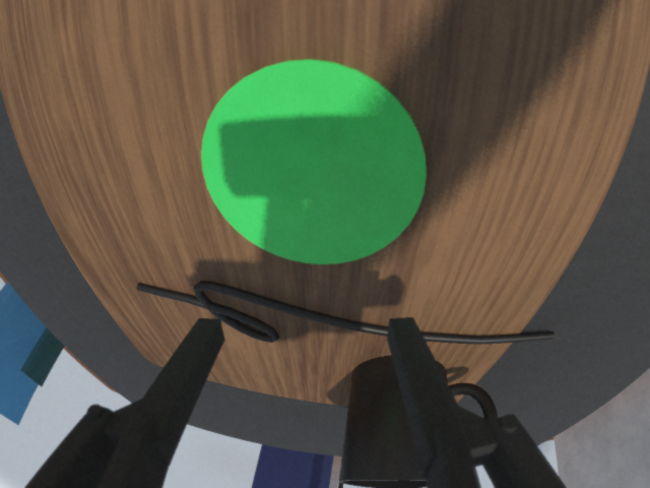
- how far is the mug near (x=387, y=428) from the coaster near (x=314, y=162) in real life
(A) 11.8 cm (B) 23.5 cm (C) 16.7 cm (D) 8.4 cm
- C
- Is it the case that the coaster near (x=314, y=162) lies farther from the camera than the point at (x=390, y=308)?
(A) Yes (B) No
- B
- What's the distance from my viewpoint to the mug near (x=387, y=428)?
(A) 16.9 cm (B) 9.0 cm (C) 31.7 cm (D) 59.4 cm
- A
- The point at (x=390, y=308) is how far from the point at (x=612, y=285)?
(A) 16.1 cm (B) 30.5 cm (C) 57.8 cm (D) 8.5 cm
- A
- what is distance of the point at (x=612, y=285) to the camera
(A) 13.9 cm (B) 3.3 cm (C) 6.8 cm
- A
